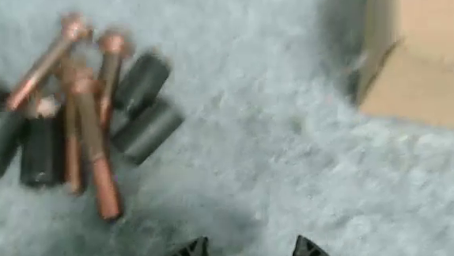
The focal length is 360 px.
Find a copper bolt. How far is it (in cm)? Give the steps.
Location: (77, 30)
Edge pixels: (14, 87), (84, 21)
Size in the image = sqrt((84 - 14)^2 + (87 - 21)^2) = 96 px
True size ≈ 5.1 cm
Distance from the camera = focal length * true size / size in the image = 360 * 5.1 / 96 = 19.1 cm
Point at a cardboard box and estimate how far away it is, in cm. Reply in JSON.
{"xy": [419, 72], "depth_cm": 14.9}
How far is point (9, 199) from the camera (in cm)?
16.5
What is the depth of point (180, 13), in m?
0.207
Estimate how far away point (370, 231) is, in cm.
15.9
